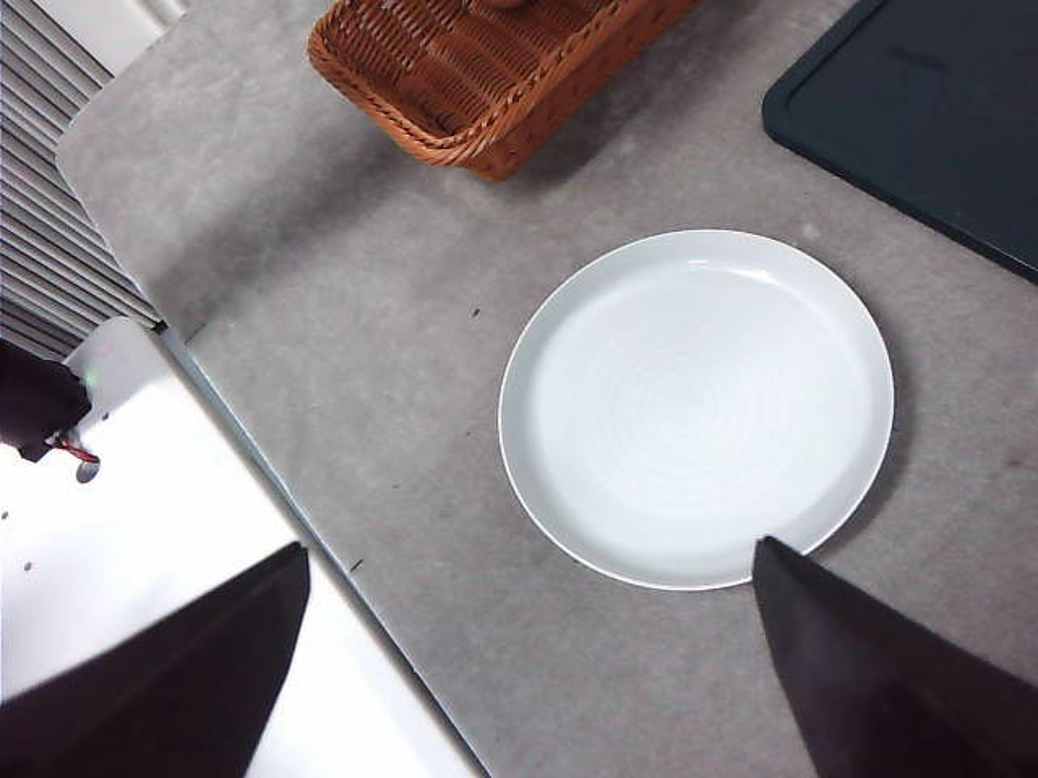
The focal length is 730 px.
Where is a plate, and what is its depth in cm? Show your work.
Position in the image: (698, 404)
Edge pixels: (516, 493), (875, 323)
Apparent size = √((875 − 516)² + (493 − 323)²) = 397 px
Physical size ≈ 18.7 cm
Depth = focal length × physical size ÷ apparent size = 730 × 18.7 ÷ 397 = 34.4 cm
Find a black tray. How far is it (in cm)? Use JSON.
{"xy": [913, 98], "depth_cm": 38.7}
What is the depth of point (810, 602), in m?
0.100
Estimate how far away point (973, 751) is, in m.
0.070
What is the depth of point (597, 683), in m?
0.330
